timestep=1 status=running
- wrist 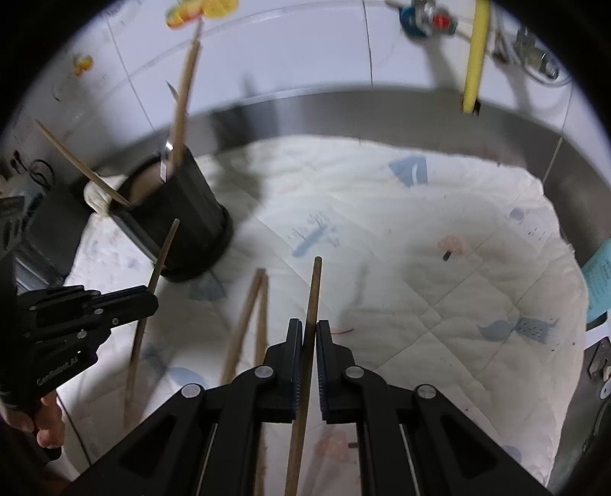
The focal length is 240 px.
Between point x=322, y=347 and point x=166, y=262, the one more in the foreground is point x=322, y=347.
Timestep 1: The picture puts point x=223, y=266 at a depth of 23.6 centimeters.
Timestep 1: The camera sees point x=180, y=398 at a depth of 6.1 centimeters.
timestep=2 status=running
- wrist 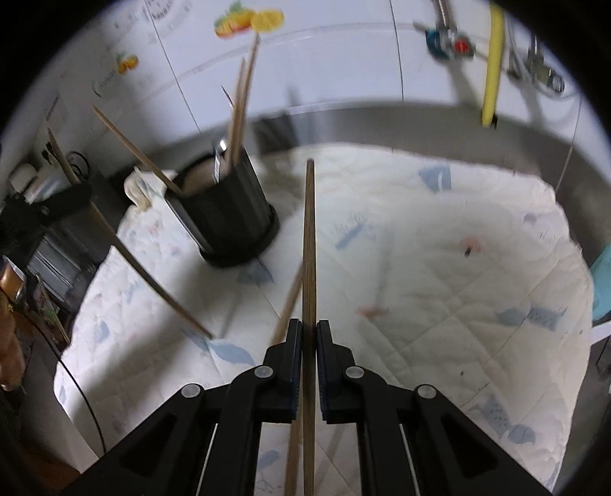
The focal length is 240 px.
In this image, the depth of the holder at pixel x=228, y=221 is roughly 22.9 centimeters.
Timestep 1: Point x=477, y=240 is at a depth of 19.4 centimeters.
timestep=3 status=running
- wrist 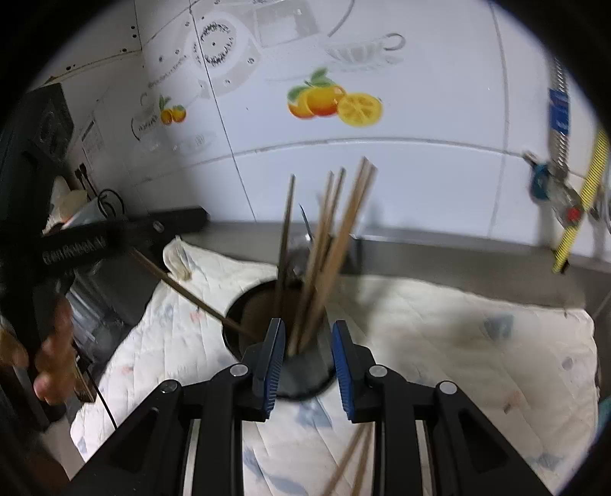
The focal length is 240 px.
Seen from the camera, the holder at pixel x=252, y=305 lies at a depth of 25.6 centimeters.
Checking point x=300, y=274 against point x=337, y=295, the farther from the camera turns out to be point x=337, y=295.
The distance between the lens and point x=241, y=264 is 38.8 centimeters.
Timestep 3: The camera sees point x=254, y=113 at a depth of 23.5 centimeters.
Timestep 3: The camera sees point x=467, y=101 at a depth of 14.2 centimeters.
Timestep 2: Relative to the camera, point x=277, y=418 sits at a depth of 6.7 centimeters.
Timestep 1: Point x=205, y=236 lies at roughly 22.1 centimeters from the camera.
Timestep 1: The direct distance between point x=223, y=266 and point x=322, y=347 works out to 17.1 centimeters.
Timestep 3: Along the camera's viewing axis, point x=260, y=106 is 22.5 centimeters out.
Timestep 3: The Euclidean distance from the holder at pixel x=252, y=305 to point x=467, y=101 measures 31.4 centimeters.
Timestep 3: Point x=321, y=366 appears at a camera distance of 22.1 centimeters.
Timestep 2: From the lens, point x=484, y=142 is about 22.3 centimeters away.
